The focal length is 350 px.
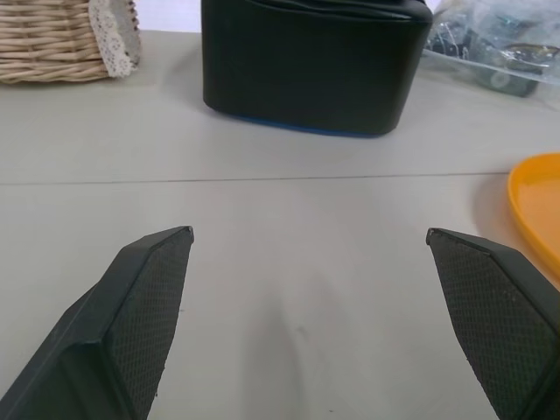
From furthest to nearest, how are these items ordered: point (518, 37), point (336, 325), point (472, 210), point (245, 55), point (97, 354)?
1. point (518, 37)
2. point (245, 55)
3. point (472, 210)
4. point (336, 325)
5. point (97, 354)

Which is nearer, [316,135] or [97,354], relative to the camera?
[97,354]

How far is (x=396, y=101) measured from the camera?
0.305 m

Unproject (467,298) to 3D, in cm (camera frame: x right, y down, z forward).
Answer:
(4.4, 2.1, 8.1)

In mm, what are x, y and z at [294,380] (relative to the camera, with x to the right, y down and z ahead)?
(6, 71, 144)

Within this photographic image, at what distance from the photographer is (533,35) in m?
0.431

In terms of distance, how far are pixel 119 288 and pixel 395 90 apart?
0.290 m

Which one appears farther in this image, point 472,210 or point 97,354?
point 472,210

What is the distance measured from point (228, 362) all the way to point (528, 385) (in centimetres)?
11.4

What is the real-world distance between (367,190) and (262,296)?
0.126 m

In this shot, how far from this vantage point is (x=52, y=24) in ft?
1.028

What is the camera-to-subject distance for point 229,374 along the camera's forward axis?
0.143 meters

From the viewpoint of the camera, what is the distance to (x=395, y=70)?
284 mm

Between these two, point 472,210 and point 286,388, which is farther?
point 472,210

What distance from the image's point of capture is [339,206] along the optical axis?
9.45 inches

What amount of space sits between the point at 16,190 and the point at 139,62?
257mm

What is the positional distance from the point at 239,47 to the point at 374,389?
10.46 inches

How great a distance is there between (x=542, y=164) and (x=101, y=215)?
1.075 ft

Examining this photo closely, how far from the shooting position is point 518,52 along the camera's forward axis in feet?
1.344

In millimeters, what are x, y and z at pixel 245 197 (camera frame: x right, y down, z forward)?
(-24, -10, 239)

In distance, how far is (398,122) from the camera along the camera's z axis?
1.085 feet

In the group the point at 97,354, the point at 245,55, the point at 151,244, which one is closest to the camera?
the point at 97,354

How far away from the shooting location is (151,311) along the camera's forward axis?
7.1 centimetres
